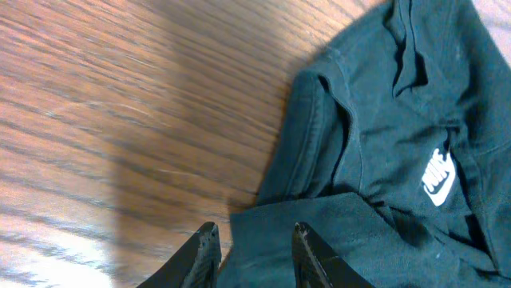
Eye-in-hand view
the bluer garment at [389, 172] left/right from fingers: right by 8.2 cm
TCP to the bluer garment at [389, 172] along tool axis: 6.5 cm
